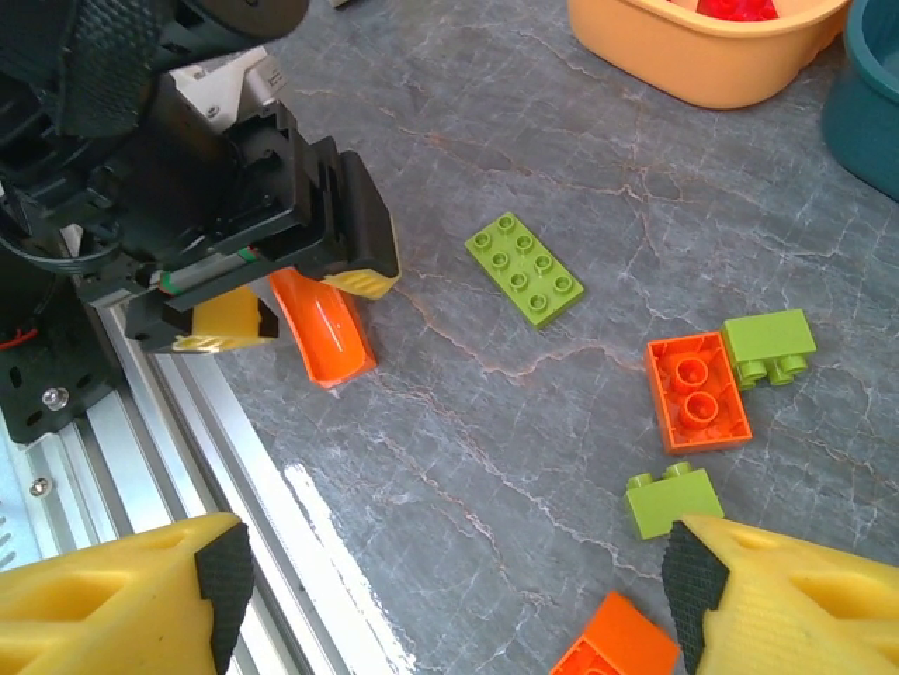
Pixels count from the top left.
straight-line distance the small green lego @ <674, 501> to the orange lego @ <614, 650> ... 5.9 cm
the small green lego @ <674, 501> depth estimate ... 21.0 cm
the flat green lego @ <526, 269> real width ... 3.3 cm
